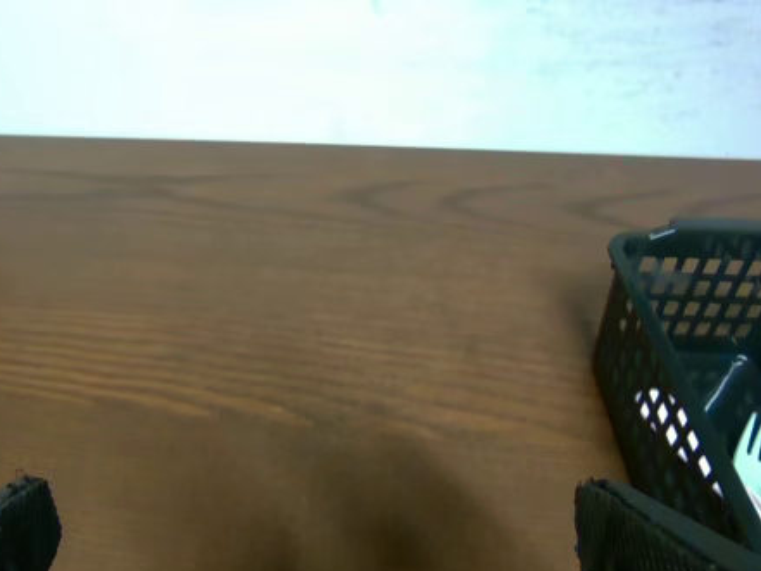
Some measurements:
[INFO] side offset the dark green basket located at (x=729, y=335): Right: 0.260 m
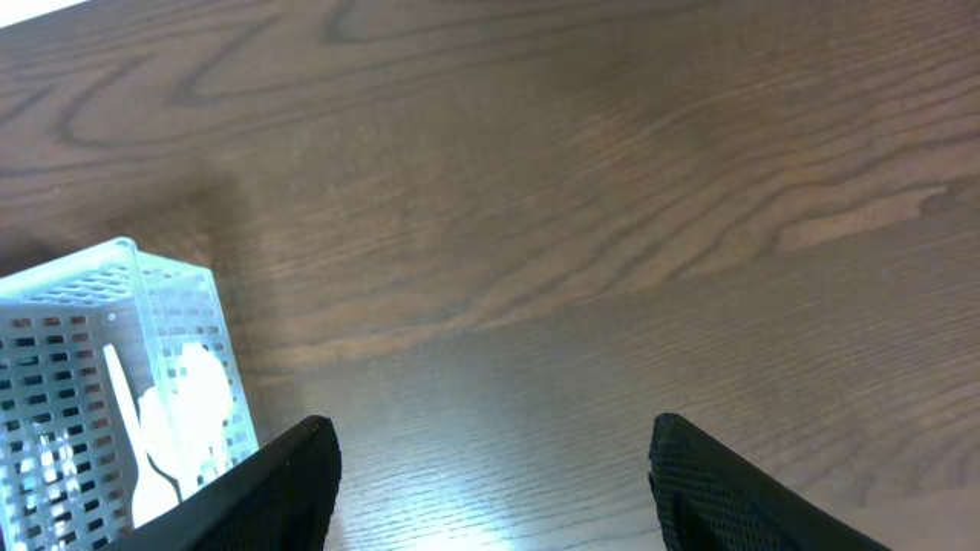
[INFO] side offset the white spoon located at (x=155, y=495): Left: 0.250 m
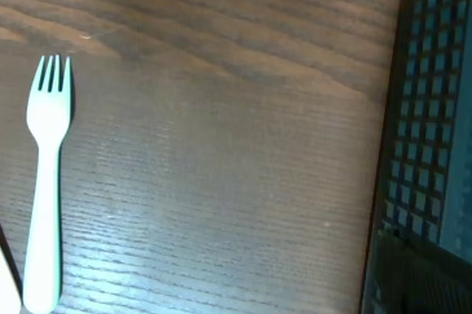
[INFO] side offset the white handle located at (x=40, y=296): Left: 0.084 m
